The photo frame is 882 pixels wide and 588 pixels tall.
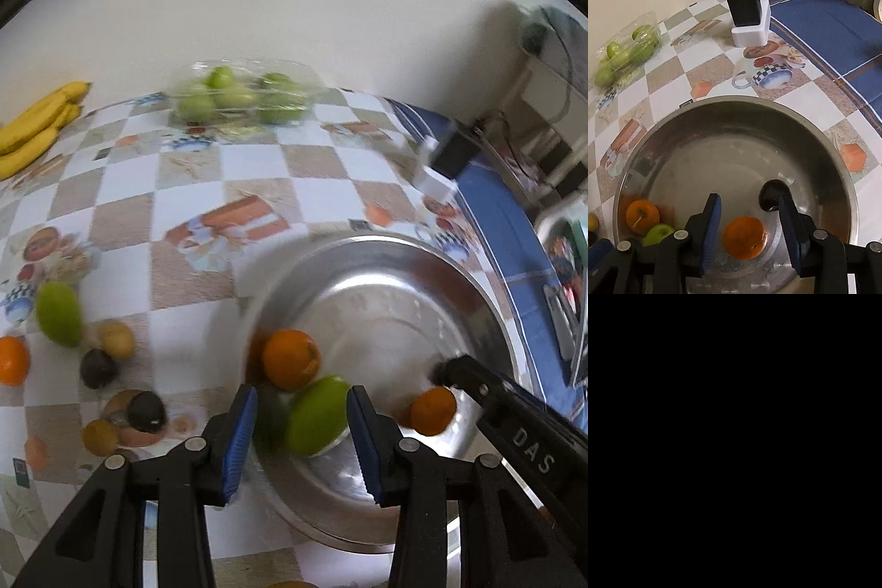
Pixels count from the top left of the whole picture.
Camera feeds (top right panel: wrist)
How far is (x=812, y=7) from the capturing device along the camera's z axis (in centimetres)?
26.7

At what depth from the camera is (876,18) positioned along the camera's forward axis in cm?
23.0

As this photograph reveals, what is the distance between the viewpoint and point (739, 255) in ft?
0.435

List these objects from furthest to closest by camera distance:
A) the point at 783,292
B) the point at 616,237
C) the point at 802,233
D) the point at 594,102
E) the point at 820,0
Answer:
1. the point at 594,102
2. the point at 820,0
3. the point at 616,237
4. the point at 783,292
5. the point at 802,233

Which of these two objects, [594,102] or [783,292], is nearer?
[783,292]

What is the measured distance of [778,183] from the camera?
0.154m

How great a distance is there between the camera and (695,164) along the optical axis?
0.657 feet

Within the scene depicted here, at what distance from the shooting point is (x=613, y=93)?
30.4cm

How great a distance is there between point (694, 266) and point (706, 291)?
0.421 ft

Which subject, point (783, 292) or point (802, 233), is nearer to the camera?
point (802, 233)

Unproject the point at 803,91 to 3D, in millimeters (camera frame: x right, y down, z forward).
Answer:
(77, -63, 201)

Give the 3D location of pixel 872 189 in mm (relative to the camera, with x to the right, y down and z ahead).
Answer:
(128, 40, 143)

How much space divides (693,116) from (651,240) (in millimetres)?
131

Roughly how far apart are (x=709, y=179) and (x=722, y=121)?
0.061 meters

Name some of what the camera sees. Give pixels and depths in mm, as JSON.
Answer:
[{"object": "steel bowl", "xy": [811, 135], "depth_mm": 149}, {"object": "green mango", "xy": [657, 233], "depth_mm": 153}, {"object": "dark plum", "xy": [772, 193], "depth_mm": 150}]

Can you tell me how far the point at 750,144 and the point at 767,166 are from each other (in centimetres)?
2.8

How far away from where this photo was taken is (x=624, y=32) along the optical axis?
325mm

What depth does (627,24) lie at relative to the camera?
340 mm
